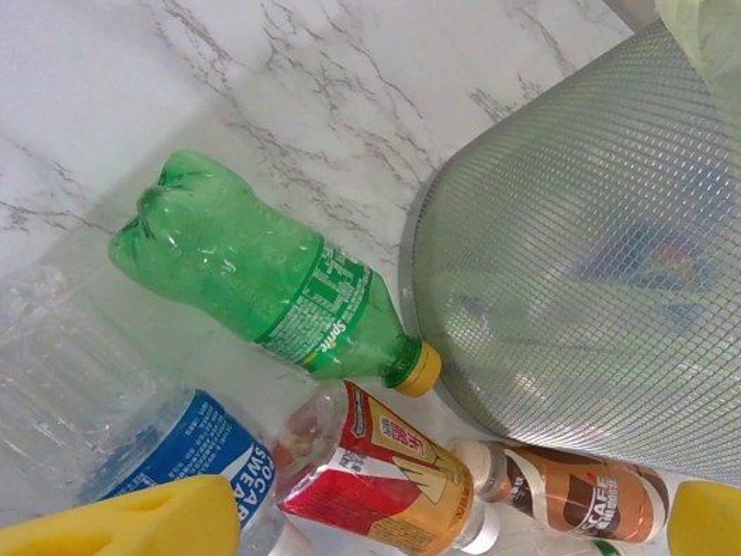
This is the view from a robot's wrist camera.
Input: Longest side of the green bottle — how long (cm)?
Output: Approx. 15.8cm
Input: How wide does the green bottle measure (cm)?
Output: Approx. 5.6cm
